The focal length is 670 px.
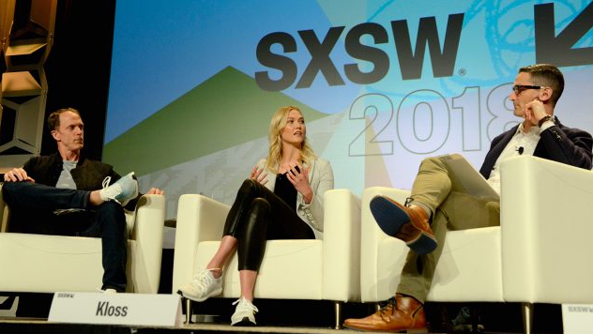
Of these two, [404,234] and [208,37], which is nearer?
[404,234]

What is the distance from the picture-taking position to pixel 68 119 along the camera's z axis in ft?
11.7

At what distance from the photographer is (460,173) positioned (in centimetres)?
239

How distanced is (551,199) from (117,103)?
291 cm

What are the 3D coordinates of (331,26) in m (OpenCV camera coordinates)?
(0.20, -0.81, 3.86)

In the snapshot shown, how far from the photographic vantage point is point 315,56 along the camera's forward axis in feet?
12.7

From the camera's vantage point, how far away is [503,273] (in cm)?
218

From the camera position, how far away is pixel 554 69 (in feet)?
9.19

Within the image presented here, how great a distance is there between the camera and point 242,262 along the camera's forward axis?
2705 mm

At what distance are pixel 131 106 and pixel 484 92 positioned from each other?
2.14 meters

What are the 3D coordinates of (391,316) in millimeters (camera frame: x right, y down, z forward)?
(314, 493, 2210)

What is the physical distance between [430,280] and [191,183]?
199cm

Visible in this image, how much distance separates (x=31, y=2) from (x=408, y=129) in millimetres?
2712

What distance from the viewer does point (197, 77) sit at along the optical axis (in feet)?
13.5

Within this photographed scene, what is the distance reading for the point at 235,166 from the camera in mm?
3911

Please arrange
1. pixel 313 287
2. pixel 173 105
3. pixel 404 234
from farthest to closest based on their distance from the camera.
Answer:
1. pixel 173 105
2. pixel 313 287
3. pixel 404 234

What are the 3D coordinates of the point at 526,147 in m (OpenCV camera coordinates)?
(0.95, -0.08, 2.76)

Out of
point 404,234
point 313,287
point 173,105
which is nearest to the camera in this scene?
point 404,234

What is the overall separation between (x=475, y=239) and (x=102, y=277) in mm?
1575

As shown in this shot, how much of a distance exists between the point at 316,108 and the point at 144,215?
122 cm

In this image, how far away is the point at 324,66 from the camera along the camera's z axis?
12.6 ft

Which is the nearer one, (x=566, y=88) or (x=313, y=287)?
(x=313, y=287)

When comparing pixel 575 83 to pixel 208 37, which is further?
pixel 208 37
